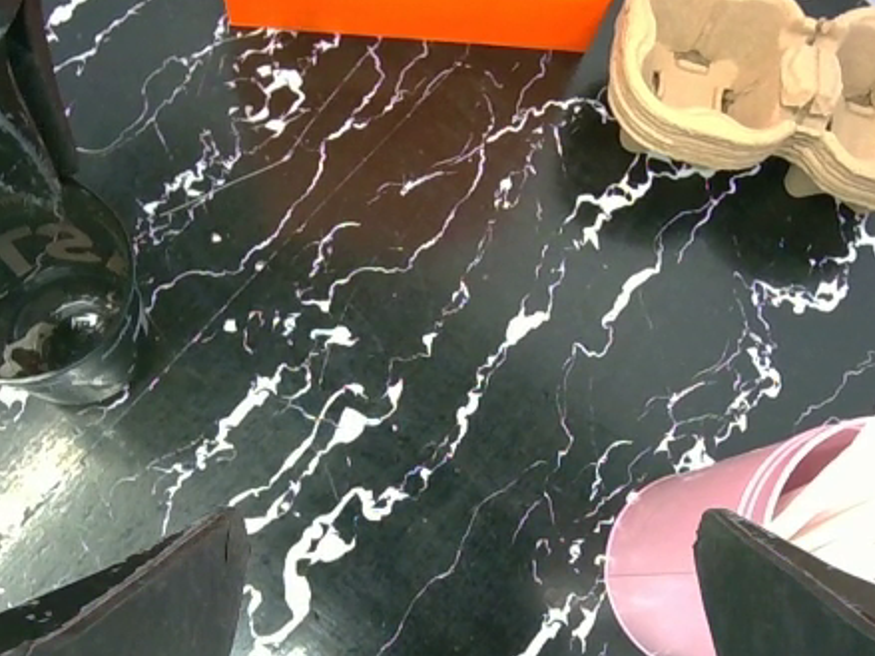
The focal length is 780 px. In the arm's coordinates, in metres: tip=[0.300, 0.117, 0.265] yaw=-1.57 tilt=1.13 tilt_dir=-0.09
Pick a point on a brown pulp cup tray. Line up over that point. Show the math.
Brown pulp cup tray: pixel (866, 96)
Where the gripper would land: (380, 589)
Offset right in the image ≈ 0.278 m
Offset up in the image ≈ 0.289 m
Image right, in the arm's axes = (cos(yaw), sin(yaw)) = (cos(-1.57), sin(-1.57)) = (0.001, -1.000)
Image up, in the arm's axes = (-sin(yaw), cos(yaw)) = (1.000, 0.001)
Move = offset right · image right + offset up · image up = 0.278 · (0.001, -1.000) + 0.289 · (1.000, 0.001) = (0.289, -0.278) m
New position = tip + move = (0.300, 0.117) + (0.289, -0.278) = (0.589, -0.161) m
Distance to move = √(0.289² + (-0.278)²) = 0.401 m
Lined up before moving (within 0.02 m)? 0.401 ≥ 0.02, so no
